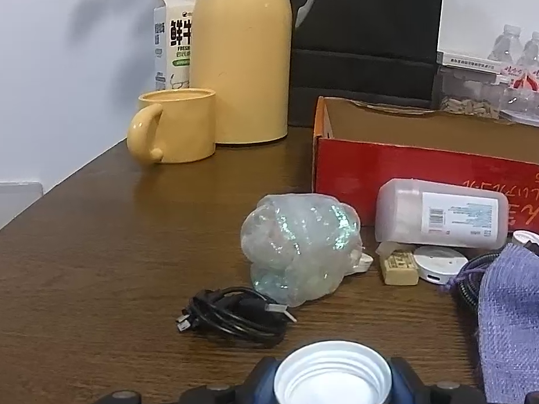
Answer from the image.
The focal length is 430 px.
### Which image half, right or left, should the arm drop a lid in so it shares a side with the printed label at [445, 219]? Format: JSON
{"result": "right"}

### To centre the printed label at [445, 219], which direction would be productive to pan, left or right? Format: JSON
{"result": "right"}

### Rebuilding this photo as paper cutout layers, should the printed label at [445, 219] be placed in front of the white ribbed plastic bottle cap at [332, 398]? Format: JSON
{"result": "no"}

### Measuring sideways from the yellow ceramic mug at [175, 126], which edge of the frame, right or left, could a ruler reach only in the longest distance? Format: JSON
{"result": "right"}

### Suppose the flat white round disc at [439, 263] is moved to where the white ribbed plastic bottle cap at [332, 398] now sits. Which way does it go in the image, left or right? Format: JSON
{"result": "left"}

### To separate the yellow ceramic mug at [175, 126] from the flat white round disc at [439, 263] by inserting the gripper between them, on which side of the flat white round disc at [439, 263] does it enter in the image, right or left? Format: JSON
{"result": "left"}

